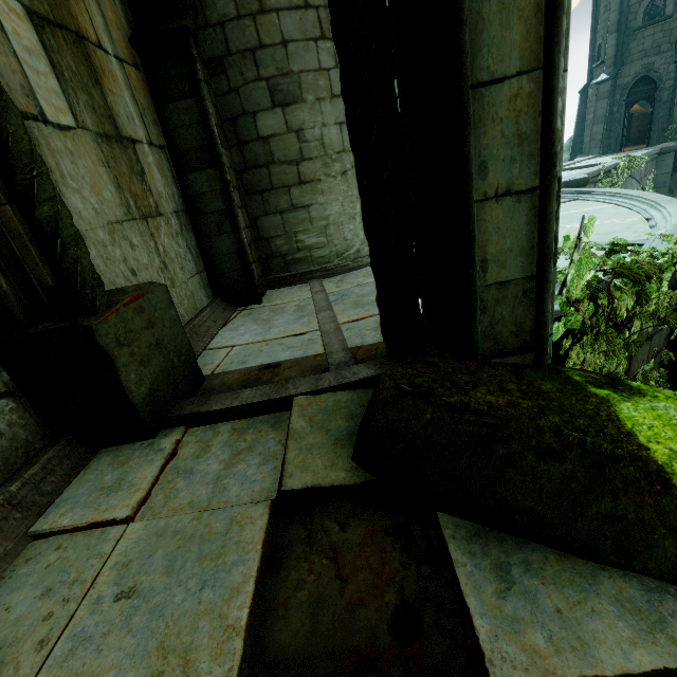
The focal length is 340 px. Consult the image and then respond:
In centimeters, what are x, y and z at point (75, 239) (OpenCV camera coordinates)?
(-175, -66, 226)

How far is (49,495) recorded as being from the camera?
2082 mm

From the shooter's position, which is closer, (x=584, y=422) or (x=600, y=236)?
(x=584, y=422)

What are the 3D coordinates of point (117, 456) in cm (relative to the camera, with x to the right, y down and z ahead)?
(-153, 82, 234)

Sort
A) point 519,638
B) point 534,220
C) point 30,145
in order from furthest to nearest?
point 30,145 > point 534,220 > point 519,638

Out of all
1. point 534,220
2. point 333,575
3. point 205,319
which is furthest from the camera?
point 205,319

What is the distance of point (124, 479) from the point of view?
6.90 feet

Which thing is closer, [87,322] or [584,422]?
[584,422]

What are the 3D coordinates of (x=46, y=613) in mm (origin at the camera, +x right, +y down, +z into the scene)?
(-1258, 1181, 1456)

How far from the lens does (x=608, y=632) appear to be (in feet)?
3.51

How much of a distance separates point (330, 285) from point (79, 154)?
358 centimetres

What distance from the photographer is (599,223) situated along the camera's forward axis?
588 cm

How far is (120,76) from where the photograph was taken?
414 cm

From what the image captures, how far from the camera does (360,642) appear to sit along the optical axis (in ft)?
3.89

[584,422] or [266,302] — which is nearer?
[584,422]

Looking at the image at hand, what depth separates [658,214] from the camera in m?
5.34

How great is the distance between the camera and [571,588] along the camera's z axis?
1.19m

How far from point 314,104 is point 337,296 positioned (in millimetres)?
3277

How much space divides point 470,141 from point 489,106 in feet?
0.58

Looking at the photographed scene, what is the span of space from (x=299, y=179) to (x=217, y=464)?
17.1 feet

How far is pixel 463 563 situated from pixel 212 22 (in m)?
7.10

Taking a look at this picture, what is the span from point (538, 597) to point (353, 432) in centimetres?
110

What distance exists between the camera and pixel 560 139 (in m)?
1.87
